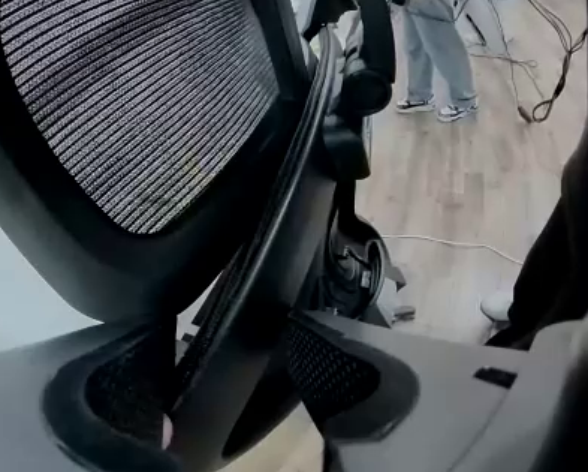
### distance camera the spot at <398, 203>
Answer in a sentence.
It's 4.0 ft away.

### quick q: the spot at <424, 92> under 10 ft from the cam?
yep

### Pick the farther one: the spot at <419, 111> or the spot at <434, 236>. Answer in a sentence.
The spot at <419, 111> is the farther one.

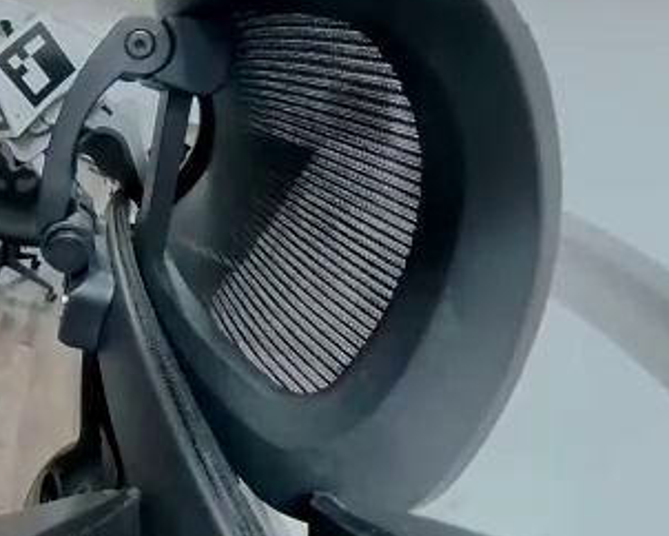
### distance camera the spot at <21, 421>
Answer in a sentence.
It's 2.6 ft away.

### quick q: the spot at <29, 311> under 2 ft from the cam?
nope

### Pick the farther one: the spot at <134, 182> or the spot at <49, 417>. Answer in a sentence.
The spot at <49, 417> is the farther one.

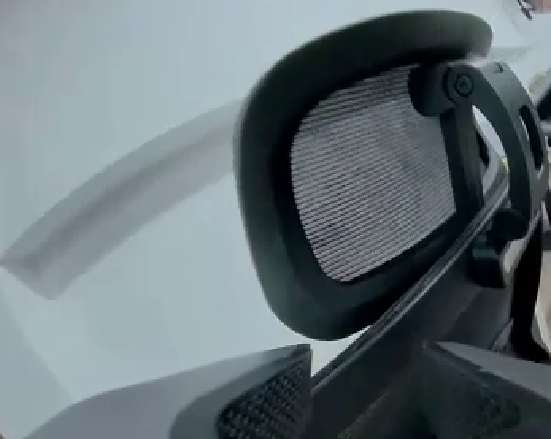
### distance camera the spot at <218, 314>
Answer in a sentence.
It's 2.6 ft away.

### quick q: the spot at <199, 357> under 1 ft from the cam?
nope

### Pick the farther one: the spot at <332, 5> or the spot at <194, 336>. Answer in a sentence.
The spot at <332, 5> is the farther one.

